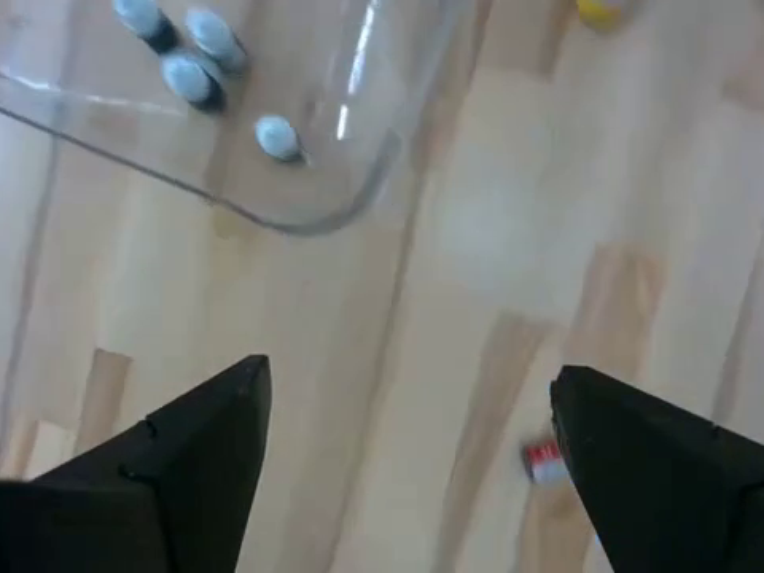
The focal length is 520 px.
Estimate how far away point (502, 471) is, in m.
0.291
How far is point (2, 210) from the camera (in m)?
0.295
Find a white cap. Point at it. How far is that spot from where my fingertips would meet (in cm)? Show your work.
Where the fingertips would meet: at (418, 381), depth ~ 11.0 cm
White cap: at (276, 132), depth ~ 24.9 cm
Forward = object depth - fingertip depth = 24.9 - 11.0 = 13.9 cm
Right of the fingertips ~ -5.6 cm
Down from the fingertips ~ -9.6 cm
Total distance = sqrt(forward**2 + right**2 + down**2) = sqrt(13.9**2 + (-5.6)**2 + (-9.6)**2) = 17.8 cm
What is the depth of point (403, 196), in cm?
28.6
